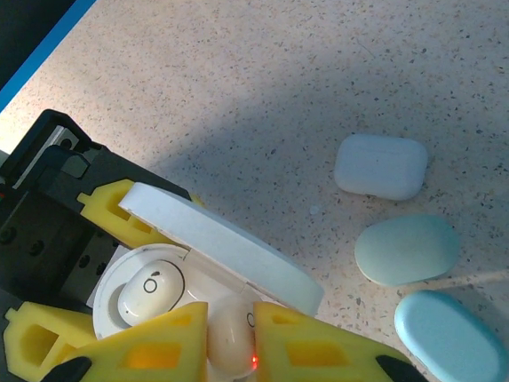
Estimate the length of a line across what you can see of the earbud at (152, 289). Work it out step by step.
Physical size ≈ 2.2 cm
Edge pixels: (117, 307), (182, 275)
Size in the image = sqrt((182 - 117)^2 + (307 - 275)^2) = 72 px
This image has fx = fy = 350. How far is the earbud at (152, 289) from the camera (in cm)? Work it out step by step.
Depth = focal length * physical size / size in the image = 350 * 2.2 / 72 = 10.7 cm
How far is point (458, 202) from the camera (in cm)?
23.0
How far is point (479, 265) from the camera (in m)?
0.214
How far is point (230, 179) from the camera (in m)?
0.311
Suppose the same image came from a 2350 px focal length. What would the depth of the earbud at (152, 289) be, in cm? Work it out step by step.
Depth = focal length * physical size / size in the image = 2350 * 2.2 / 72 = 71.8 cm
